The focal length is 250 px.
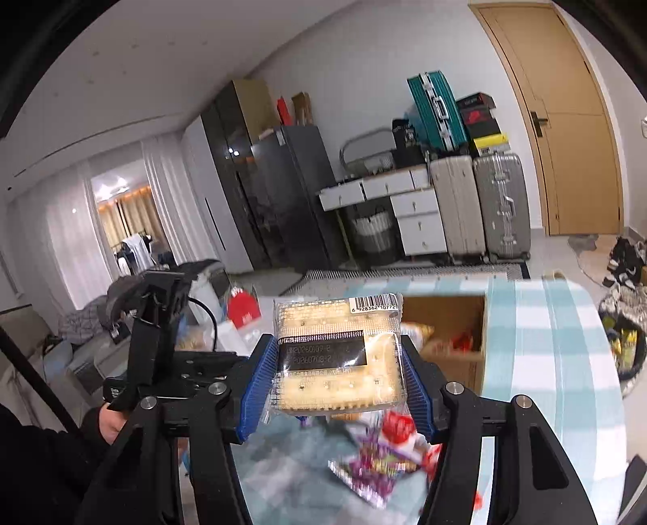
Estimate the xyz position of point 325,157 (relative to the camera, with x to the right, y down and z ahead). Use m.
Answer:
(-0.112, -1.433, 2.663)

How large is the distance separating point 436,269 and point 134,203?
5.460m

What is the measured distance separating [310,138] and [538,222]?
260.7cm

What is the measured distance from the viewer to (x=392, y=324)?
117 mm

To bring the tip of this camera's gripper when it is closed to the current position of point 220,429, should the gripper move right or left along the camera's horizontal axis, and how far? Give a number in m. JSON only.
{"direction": "left", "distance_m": 0.036}

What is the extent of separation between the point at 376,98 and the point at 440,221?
148.9 cm

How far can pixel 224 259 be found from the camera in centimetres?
398.3

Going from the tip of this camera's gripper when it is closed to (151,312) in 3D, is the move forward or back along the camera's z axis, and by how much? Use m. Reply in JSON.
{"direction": "forward", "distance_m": 0.027}

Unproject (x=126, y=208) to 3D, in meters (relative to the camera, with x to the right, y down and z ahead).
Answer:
(-4.274, -1.452, 3.597)

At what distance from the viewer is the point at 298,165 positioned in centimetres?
238.6

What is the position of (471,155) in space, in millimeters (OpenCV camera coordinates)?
(1105, -1006, 1612)

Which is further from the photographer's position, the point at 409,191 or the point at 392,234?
the point at 392,234

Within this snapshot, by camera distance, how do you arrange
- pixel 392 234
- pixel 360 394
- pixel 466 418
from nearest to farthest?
pixel 466 418 → pixel 360 394 → pixel 392 234

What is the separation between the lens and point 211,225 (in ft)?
12.296

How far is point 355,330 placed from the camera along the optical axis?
118mm

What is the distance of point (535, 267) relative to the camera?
147.4cm

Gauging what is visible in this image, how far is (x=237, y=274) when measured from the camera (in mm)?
3979

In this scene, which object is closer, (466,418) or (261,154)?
(466,418)

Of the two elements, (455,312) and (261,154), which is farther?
(261,154)

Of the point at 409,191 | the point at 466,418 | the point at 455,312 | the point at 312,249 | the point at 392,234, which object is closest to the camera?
the point at 466,418

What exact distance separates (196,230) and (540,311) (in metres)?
4.405

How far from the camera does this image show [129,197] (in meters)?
3.587

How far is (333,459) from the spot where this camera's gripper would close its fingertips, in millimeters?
310

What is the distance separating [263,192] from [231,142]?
0.927 metres

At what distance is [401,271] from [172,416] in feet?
7.325

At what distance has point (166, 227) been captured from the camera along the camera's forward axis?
10.895ft

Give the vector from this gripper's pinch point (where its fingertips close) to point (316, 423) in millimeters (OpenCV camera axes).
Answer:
(-35, 219, 258)
